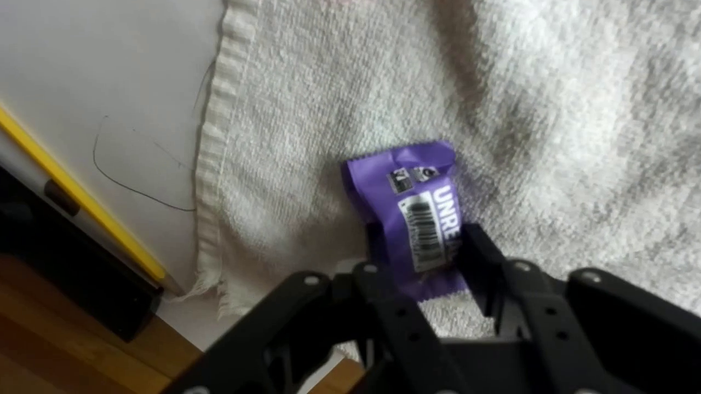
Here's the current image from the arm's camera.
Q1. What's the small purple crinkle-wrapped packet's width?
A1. Approximately 37 mm.

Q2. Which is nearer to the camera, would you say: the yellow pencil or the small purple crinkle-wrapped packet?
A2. The small purple crinkle-wrapped packet.

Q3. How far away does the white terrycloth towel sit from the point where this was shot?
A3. Approximately 144 mm.

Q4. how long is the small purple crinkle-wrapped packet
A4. Approximately 61 mm.

